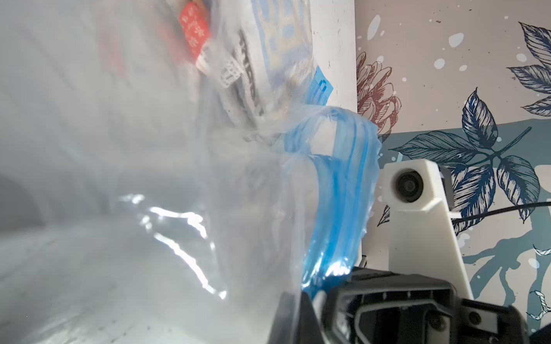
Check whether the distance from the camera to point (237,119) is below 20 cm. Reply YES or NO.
YES
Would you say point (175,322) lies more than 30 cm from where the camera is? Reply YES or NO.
NO
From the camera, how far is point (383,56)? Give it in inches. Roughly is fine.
26 in
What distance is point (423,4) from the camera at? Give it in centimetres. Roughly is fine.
62 cm
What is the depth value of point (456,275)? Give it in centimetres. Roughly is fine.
15 cm
